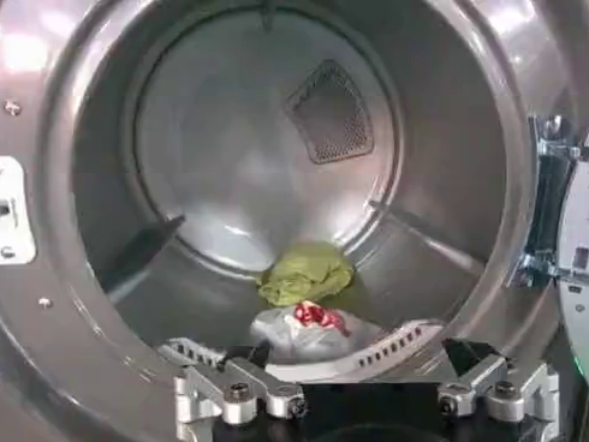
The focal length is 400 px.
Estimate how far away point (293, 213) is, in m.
0.125
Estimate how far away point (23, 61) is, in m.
0.037
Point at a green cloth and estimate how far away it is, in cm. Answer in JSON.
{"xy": [311, 274], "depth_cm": 11.1}
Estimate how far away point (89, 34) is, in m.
0.038
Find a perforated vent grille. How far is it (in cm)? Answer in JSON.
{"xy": [327, 108], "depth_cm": 12.1}
